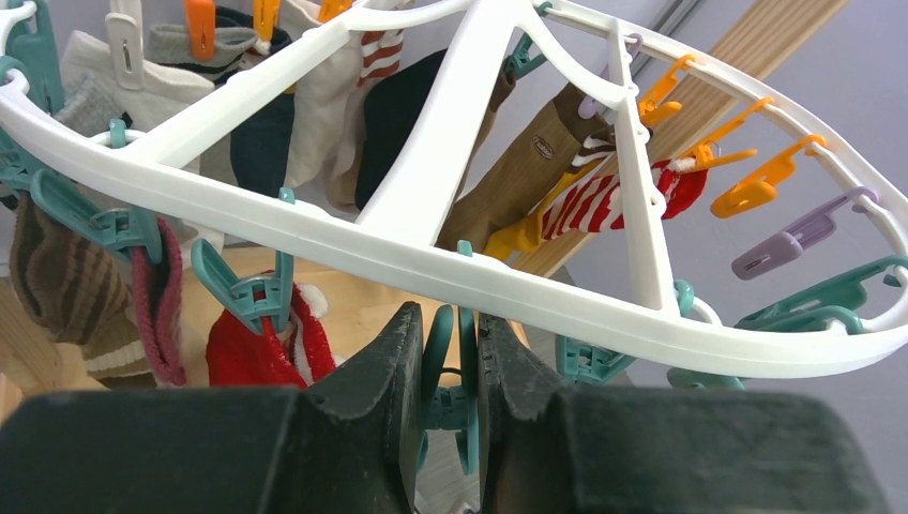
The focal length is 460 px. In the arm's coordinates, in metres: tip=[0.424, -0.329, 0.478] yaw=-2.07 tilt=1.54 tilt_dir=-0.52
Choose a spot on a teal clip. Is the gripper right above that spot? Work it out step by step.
Teal clip: at (251, 300)
Spot straight below the gripper: (446, 315)
Gap right in the image ≈ -0.059 m
Gap up in the image ≈ 0.002 m
Image right, in the arm's axes = (cos(yaw), sin(yaw)) = (cos(-2.07), sin(-2.07)) = (-0.479, -0.878)
Image up, in the arm's axes = (-sin(yaw), cos(yaw)) = (0.878, -0.479)
Move = gap right * image right + gap up * image up = -0.059 * (-0.479, -0.878) + 0.002 * (0.878, -0.479) = (0.030, 0.051) m
New position = tip + move = (0.424, -0.329) + (0.030, 0.051) = (0.454, -0.278) m
Length of the move = sqrt(0.030^2 + 0.051^2) = 0.059 m
Lined up (within 0.02 m)? 0.059 >= 0.02, so no
